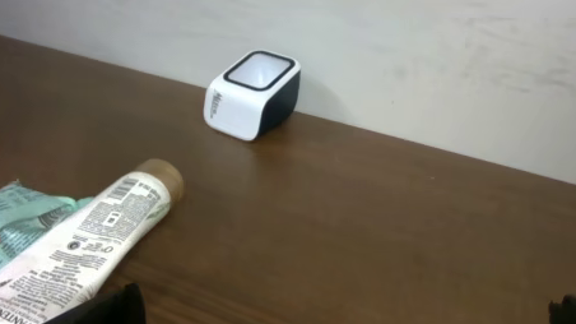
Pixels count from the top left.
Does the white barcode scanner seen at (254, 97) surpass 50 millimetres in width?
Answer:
yes
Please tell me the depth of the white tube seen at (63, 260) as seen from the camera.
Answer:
It's about 278 millimetres away.
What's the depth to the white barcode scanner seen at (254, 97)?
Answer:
The depth is 528 millimetres.
